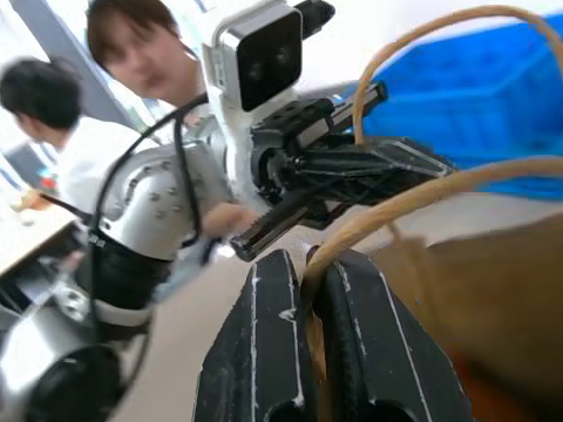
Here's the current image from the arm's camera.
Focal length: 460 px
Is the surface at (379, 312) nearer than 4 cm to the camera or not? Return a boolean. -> False
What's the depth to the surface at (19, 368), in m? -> 0.294 m
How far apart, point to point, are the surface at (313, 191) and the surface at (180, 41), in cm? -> 78.4 cm
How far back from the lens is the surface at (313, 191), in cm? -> 22.1 cm
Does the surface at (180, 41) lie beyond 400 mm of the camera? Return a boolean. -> True
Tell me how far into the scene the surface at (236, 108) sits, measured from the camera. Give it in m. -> 0.227 m
